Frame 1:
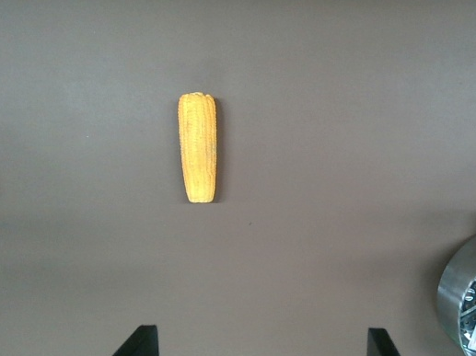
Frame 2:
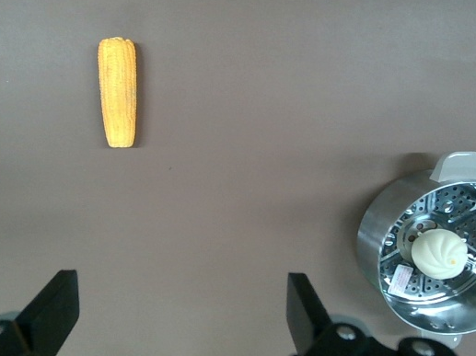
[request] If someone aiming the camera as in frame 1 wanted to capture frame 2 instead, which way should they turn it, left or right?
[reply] right
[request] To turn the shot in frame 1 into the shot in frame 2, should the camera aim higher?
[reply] no
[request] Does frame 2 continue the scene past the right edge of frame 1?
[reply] yes
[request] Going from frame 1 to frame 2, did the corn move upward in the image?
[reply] yes
